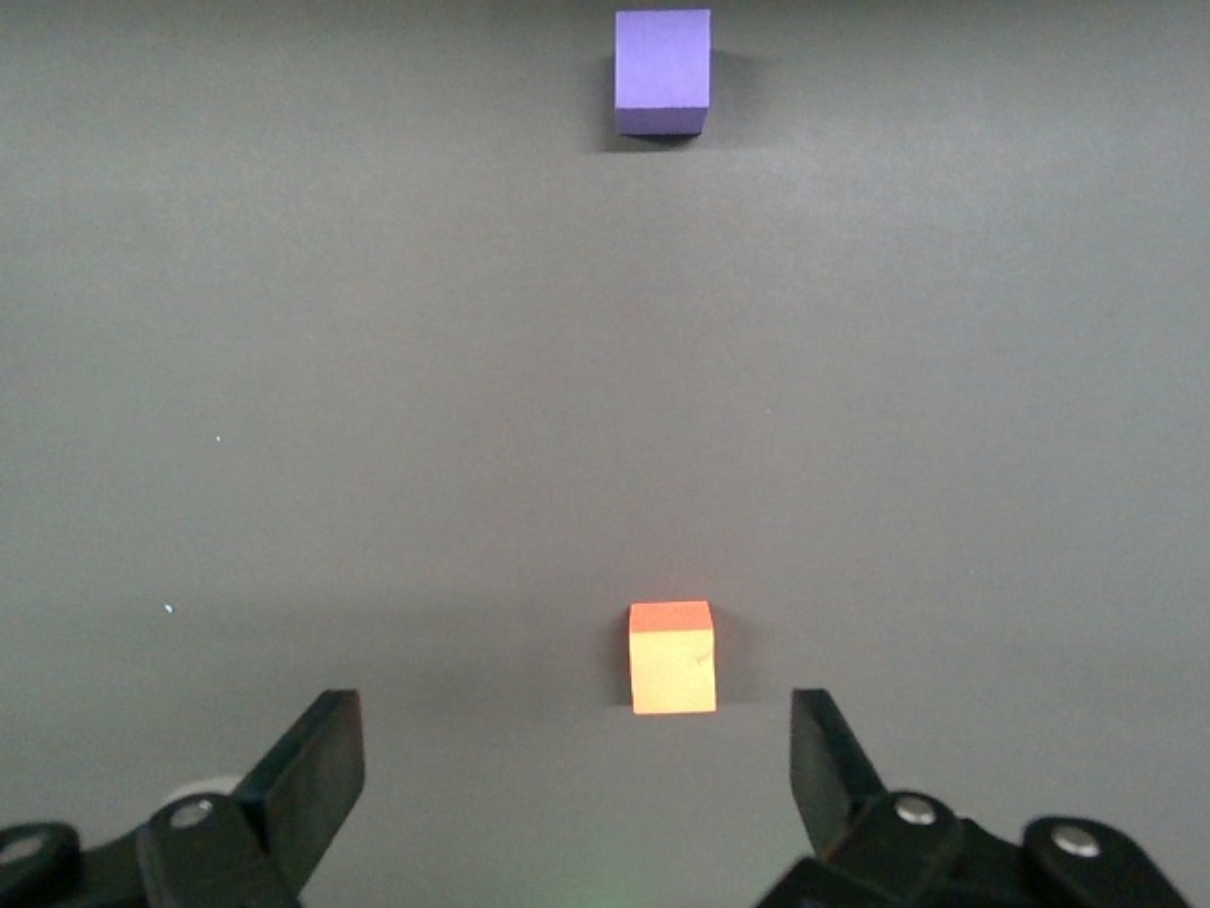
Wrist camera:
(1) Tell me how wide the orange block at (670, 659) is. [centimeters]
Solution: 6.3
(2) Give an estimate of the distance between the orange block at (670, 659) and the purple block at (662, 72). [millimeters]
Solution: 404
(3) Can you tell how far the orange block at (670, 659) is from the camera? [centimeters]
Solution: 53.4
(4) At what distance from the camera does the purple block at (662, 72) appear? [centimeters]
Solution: 47.8
